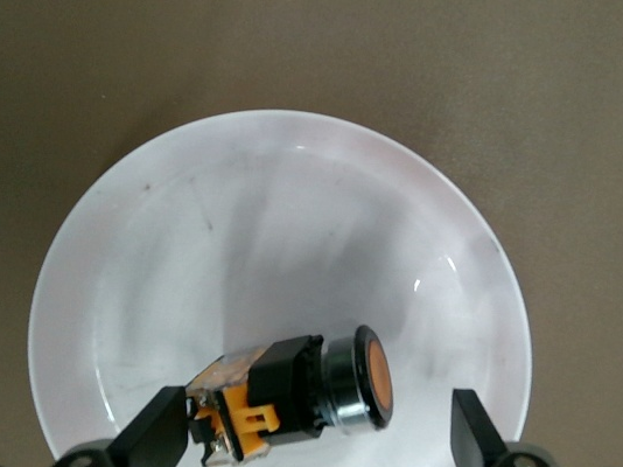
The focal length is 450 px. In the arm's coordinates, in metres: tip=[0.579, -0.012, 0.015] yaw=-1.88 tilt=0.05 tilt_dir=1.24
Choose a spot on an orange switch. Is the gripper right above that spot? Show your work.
Orange switch: at (299, 389)
Spot straight below the gripper: (324, 399)
Gap right in the picture ~ -0.006 m
Gap up in the picture ~ 0.010 m
Picture right, in the arm's axes = (cos(yaw), sin(yaw)) = (cos(-1.88), sin(-1.88)) = (-0.304, -0.953)
Picture up, in the arm's axes = (-sin(yaw), cos(yaw)) = (0.953, -0.304)
Move = gap right * picture right + gap up * picture up = -0.006 * (-0.304, -0.953) + 0.010 * (0.953, -0.304) = (0.011, 0.003) m
Goal = tip + move = (0.579, -0.012) + (0.011, 0.003) = (0.590, -0.009) m
Distance to move = sqrt(0.011**2 + 0.003**2) = 0.011 m
Lined up (within 0.02 m)? 0.011 < 0.02, so yes
